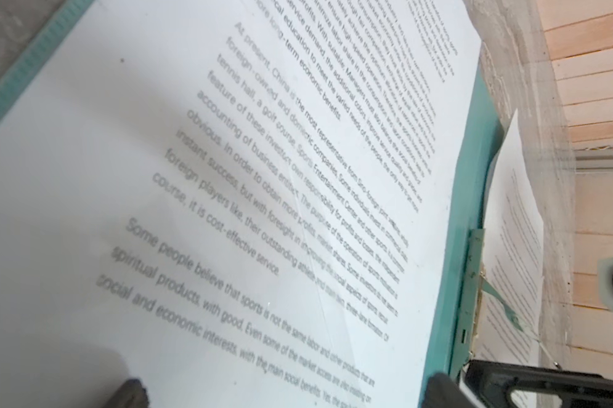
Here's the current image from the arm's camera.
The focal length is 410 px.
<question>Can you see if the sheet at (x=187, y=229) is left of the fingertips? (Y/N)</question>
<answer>Y</answer>
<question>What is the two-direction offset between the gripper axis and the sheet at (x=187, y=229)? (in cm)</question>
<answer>Shift 2.5 cm left and 2.3 cm up.</answer>
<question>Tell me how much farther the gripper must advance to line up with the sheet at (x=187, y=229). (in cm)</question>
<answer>Estimated 3.0 cm.</answer>
